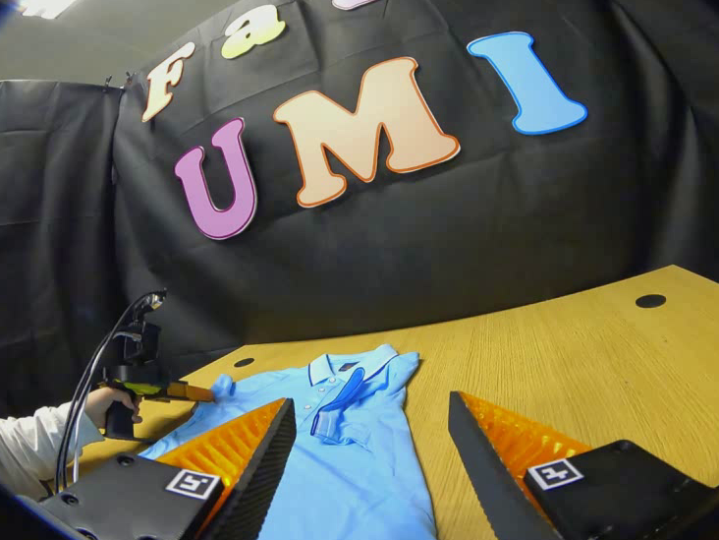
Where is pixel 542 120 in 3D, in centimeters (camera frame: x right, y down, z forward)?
(36.4, -33.8, 48.0)

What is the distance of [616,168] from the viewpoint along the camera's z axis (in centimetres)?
43.6

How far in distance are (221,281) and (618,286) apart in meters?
0.927

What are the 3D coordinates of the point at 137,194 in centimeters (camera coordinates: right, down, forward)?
(-76.6, -28.8, 84.5)

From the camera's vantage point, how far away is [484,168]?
0.545 m

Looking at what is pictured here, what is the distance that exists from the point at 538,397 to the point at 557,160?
0.490m

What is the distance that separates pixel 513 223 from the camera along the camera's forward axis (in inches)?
21.42

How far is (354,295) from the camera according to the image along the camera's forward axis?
0.681 m

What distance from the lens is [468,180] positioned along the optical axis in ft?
1.840

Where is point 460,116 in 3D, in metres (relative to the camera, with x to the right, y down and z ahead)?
(0.203, -0.353, 0.543)

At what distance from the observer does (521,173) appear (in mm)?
520

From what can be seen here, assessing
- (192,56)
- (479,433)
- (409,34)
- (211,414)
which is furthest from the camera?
(192,56)

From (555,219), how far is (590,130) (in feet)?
0.782

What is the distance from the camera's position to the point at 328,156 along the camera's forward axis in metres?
0.642

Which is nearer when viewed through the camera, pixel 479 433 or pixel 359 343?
pixel 479 433

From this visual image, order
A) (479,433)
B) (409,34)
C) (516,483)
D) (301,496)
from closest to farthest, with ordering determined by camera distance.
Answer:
(516,483) < (479,433) < (301,496) < (409,34)

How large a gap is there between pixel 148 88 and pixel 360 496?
1385 millimetres

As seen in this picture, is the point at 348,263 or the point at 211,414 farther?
the point at 348,263

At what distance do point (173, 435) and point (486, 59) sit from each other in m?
0.993

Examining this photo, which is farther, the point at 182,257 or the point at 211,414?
the point at 182,257

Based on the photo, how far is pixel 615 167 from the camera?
43.6 cm

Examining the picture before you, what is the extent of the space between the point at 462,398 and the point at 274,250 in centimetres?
64.6

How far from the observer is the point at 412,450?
0.257m
